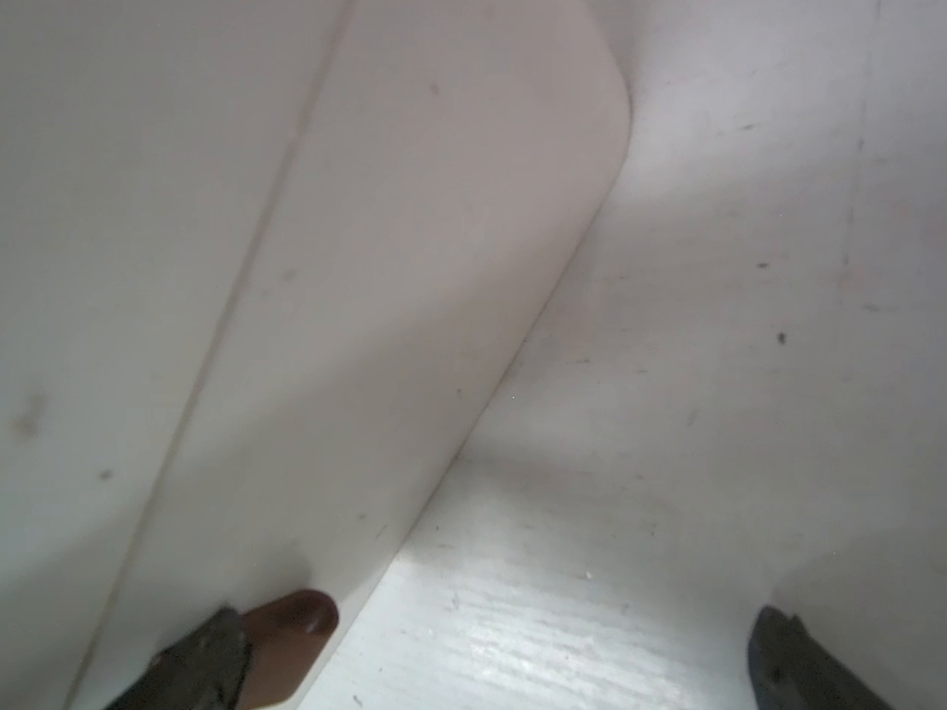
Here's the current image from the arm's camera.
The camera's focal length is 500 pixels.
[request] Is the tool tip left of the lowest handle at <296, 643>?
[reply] No
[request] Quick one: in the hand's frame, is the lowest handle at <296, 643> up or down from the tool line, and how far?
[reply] Down: 0.6 cm
